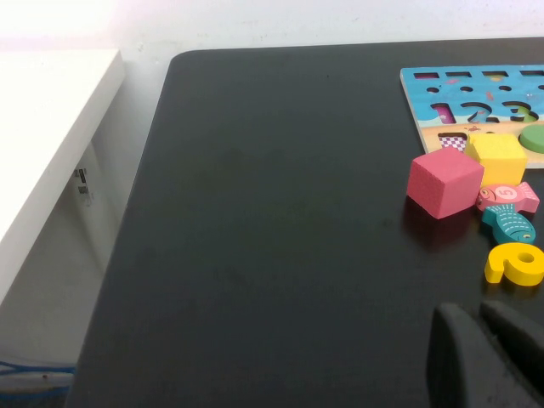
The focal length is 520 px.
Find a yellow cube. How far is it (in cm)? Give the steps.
Position in the image: (499, 152)
Edges: (476, 159), (526, 159)
Apparent size = 526 − 476 = 50 px
Actual size ≈ 3.7 cm
Distance from the camera = focal length × actual size / apparent size = 520 × 3.7 / 50 = 38.5 cm
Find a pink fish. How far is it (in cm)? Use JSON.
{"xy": [495, 195], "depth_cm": 39.8}
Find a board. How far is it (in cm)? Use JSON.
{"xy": [456, 102], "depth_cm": 52.9}
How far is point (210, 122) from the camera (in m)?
0.513
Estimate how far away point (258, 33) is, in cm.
65.7
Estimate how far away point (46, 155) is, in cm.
44.2
